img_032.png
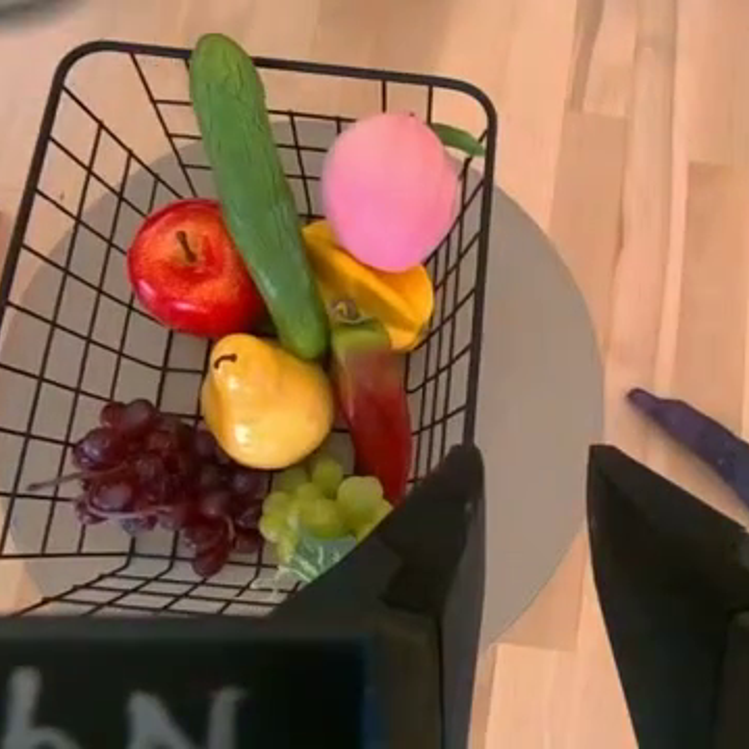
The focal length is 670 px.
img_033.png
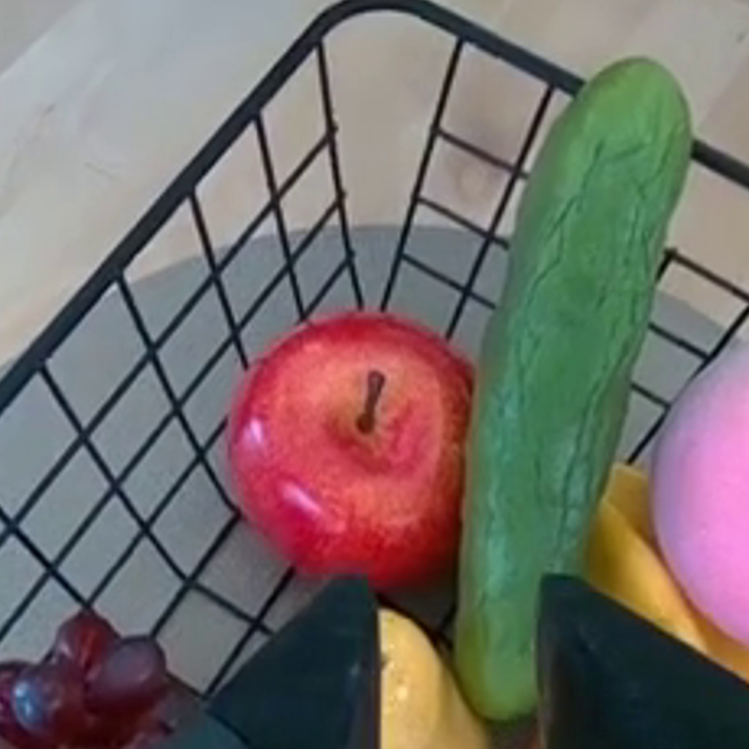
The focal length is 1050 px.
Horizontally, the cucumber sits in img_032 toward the left.
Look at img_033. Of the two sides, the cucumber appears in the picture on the right.
